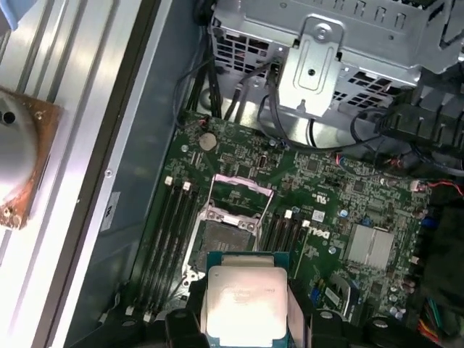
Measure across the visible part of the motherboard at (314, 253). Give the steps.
True size: about 30.4 cm
Edges: (152, 206), (410, 281)
Size in pixels = sqrt((410 - 152)^2 + (281 - 206)^2) = 269 px
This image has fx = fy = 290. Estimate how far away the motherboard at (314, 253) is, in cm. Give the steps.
Depth = focal length * true size / size in pixels = 290 * 30.4 / 269 = 32.8 cm
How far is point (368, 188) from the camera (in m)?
0.33
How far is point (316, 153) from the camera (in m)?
0.32
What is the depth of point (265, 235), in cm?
32.6
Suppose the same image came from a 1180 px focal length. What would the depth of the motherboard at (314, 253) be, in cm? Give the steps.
Depth = focal length * true size / size in pixels = 1180 * 30.4 / 269 = 133.4 cm
